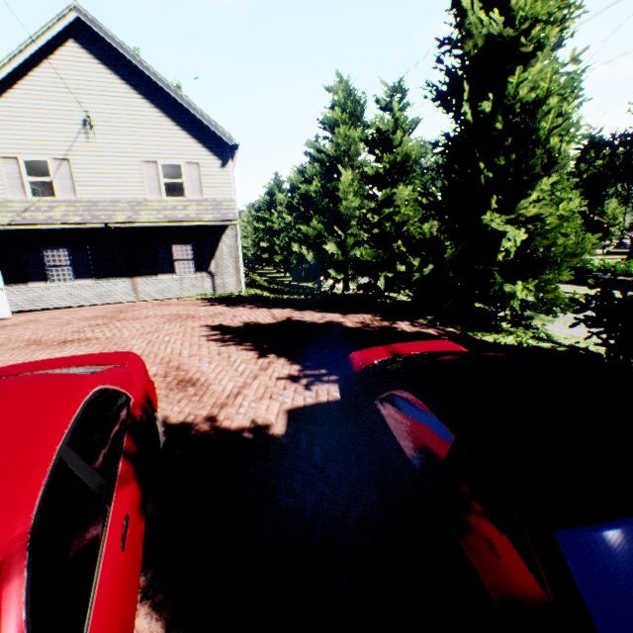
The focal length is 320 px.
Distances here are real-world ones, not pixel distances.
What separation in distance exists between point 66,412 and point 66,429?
16 centimetres

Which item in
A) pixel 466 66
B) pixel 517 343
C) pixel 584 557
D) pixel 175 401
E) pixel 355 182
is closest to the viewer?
pixel 584 557

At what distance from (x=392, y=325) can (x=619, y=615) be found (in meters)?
7.26

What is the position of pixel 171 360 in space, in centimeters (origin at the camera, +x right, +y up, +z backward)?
(-287, -87, -627)

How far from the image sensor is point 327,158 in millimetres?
17625

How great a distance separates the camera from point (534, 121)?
25.7ft

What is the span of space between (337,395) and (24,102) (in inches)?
652

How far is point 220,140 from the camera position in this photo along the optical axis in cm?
1439

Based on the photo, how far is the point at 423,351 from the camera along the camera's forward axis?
13.4 feet

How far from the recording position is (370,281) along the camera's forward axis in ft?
49.5

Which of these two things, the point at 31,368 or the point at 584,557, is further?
the point at 31,368

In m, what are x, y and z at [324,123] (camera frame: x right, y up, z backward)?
(0.48, 11.04, -18.06)

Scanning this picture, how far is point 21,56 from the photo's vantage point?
1160 centimetres

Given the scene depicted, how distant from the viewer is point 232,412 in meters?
4.70

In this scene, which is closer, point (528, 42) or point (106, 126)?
point (528, 42)

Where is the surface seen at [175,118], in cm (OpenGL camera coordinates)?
(-611, 860, -1372)

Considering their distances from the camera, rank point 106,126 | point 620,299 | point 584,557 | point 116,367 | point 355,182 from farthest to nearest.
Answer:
point 355,182
point 106,126
point 620,299
point 116,367
point 584,557

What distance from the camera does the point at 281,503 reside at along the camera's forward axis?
3.30 m

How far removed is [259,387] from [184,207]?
460 inches

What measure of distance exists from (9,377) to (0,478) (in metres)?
1.30

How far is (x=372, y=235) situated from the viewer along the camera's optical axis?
1398 cm

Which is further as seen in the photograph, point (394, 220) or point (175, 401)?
point (394, 220)

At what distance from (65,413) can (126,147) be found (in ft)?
49.4
